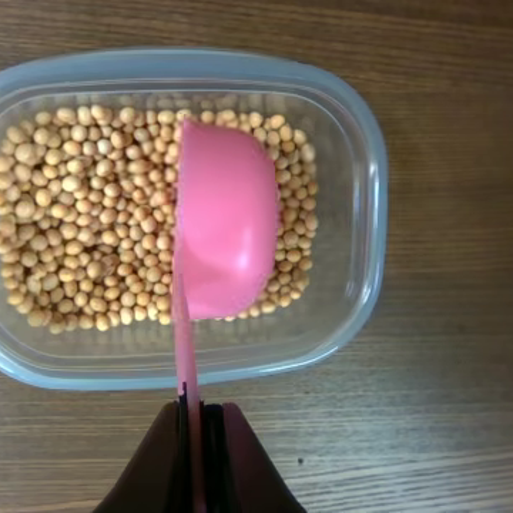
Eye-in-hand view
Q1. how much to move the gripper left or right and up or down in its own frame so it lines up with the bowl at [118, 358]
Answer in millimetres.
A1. left 33 millimeters, down 41 millimeters

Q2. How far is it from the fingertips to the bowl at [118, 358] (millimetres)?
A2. 92 millimeters

